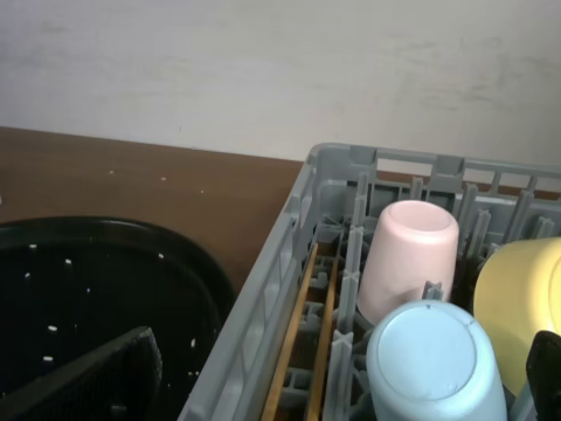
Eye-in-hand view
Input: Which of the two, the blue cup @ [433, 374] or the small pink cup @ [415, 240], is closer to the fingers of the gripper?
Output: blue cup
